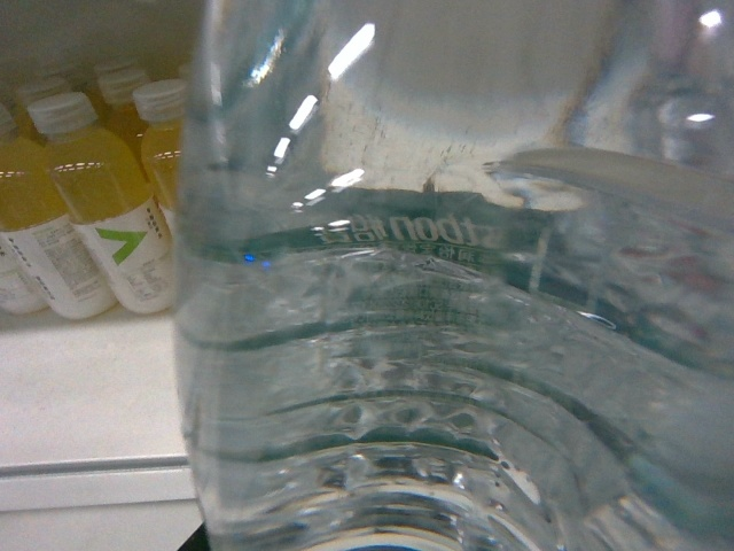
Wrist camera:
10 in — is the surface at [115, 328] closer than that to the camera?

no

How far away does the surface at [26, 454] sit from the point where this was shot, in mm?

~320 mm

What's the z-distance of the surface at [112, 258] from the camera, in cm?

~35.1 cm

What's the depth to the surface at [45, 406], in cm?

~34.4 cm

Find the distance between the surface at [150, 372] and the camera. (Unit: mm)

~354 mm

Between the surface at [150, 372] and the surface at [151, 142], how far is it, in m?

~0.172 m

